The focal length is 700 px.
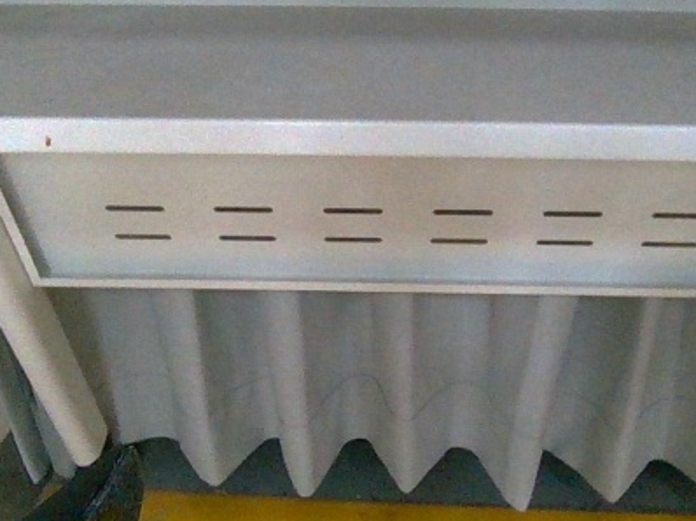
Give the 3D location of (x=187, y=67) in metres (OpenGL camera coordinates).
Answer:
(-0.100, 0.120, -0.444)

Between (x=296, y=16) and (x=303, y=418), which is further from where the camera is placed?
(x=303, y=418)

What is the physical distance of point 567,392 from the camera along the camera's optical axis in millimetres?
778

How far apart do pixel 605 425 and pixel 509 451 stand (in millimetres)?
109

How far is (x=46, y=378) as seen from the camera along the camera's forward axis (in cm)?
63.3

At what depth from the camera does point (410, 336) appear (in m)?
0.718

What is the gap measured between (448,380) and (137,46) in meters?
0.463

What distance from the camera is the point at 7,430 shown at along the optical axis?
2.448 ft

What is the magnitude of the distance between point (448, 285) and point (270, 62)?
0.227m

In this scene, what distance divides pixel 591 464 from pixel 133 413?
1.711 feet

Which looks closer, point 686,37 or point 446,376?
point 686,37

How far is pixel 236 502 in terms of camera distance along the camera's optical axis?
2.587 feet

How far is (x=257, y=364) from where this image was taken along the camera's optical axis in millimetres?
763

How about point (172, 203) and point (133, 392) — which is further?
point (133, 392)

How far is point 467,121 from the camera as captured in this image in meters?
0.359

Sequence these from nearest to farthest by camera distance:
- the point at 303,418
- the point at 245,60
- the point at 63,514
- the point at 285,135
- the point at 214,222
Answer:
the point at 63,514 < the point at 285,135 < the point at 245,60 < the point at 214,222 < the point at 303,418

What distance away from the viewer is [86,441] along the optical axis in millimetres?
690

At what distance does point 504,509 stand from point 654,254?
0.375 metres

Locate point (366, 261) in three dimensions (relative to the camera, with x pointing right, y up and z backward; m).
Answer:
(0.015, -0.001, -0.562)

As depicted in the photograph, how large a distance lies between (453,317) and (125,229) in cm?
35.4

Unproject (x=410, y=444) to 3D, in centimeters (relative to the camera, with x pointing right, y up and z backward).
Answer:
(6.9, -20.4, -76.2)

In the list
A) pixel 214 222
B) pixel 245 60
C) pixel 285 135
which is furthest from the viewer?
pixel 214 222

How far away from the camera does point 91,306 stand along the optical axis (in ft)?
2.300
